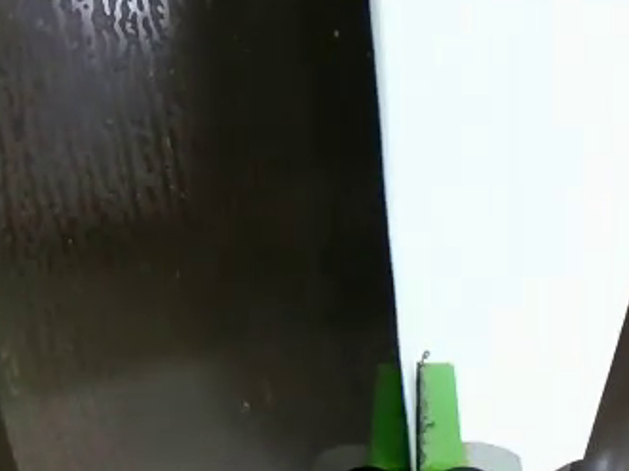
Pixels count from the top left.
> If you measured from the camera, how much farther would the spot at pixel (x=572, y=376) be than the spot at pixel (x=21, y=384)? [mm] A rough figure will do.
About 128 mm.
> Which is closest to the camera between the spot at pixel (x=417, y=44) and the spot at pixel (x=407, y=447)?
Should be the spot at pixel (x=407, y=447).
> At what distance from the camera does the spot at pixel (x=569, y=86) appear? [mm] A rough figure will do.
That's 200 mm.
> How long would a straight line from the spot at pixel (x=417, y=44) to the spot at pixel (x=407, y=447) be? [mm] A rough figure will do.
I get 98 mm.
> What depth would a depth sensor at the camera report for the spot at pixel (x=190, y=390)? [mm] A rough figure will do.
It's roughly 178 mm from the lens.
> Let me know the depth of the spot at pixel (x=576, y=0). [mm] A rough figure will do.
Approximately 187 mm.
